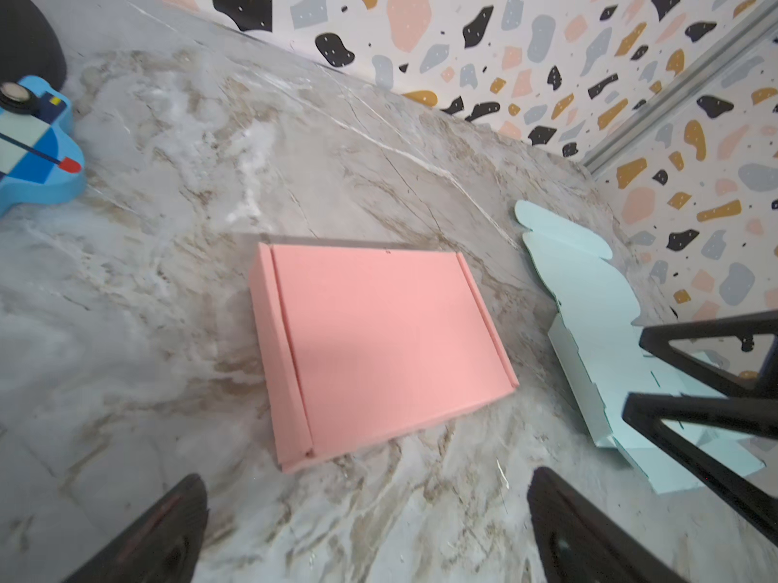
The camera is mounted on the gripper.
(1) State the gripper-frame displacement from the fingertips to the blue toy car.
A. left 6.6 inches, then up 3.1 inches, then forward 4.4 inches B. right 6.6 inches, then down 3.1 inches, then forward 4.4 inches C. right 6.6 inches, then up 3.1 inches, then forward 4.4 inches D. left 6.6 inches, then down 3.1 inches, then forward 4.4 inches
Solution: A
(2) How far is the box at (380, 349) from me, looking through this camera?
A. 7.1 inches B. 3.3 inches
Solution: A
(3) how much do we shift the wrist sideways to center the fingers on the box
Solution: right 0.4 inches
